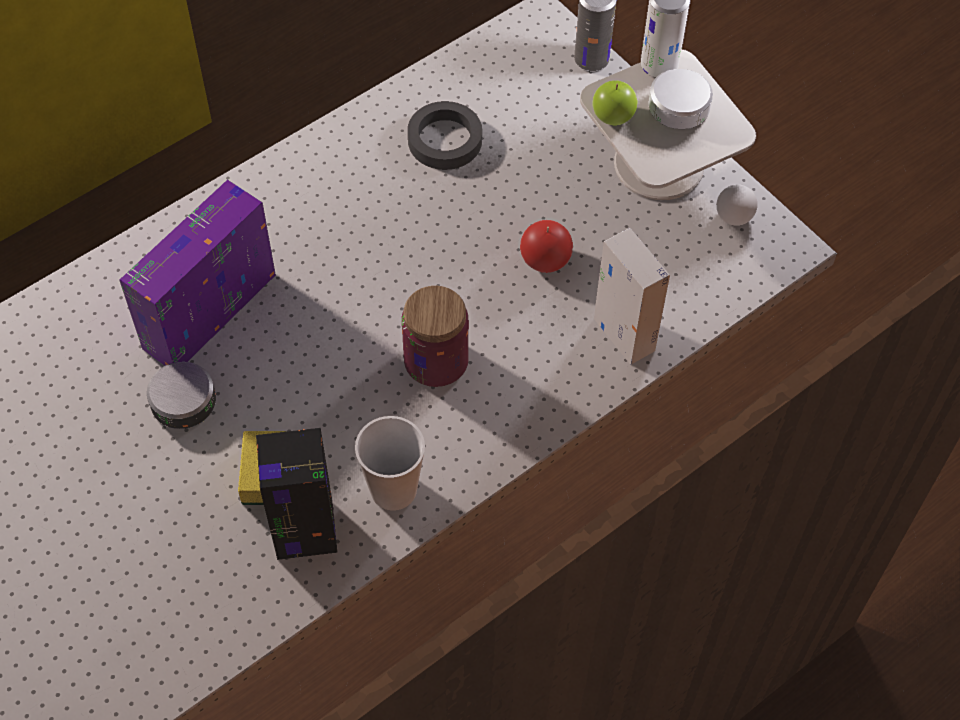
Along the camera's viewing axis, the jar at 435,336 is 1.96 m out.
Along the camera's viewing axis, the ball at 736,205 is 2.16 m out.
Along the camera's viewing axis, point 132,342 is 2.09 m out.
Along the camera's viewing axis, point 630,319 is 2.01 m out.
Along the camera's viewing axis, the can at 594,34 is 2.27 m out.
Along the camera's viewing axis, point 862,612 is 2.81 m out.
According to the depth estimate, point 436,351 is 1.98 m from the camera.
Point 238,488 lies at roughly 1.94 m from the camera.
